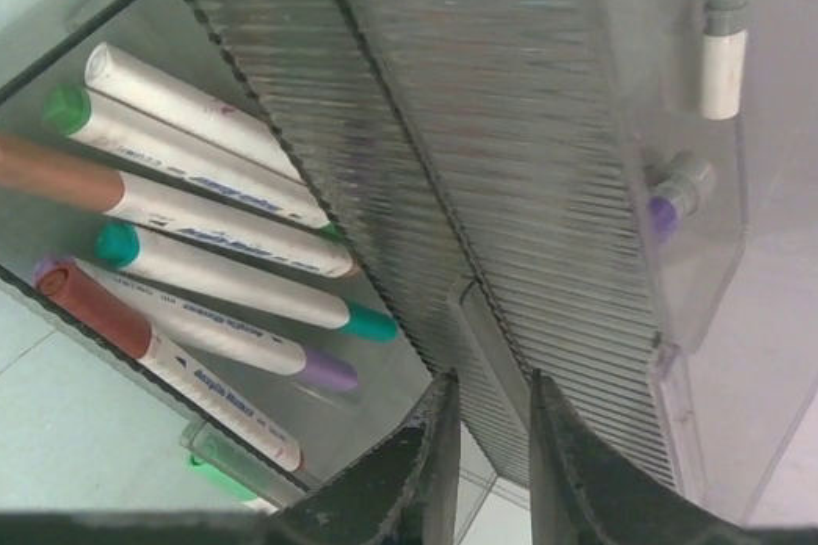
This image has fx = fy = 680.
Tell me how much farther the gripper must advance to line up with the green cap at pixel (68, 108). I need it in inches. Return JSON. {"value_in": 2.5}
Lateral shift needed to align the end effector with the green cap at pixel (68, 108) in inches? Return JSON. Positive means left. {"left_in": 4.2}
